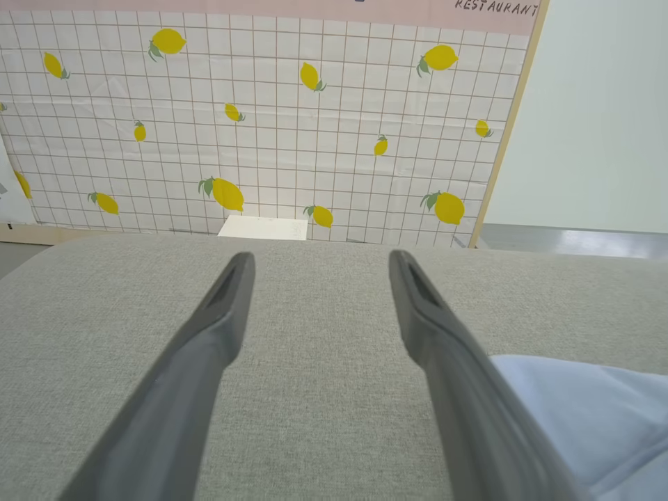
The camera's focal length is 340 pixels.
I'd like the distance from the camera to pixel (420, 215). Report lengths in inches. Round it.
37

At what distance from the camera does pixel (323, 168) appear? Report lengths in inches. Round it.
34

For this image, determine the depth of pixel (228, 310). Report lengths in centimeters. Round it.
8

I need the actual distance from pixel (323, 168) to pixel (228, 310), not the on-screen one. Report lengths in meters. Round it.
0.80

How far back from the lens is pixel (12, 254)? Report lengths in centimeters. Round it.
94

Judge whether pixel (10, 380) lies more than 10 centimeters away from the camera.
Yes.

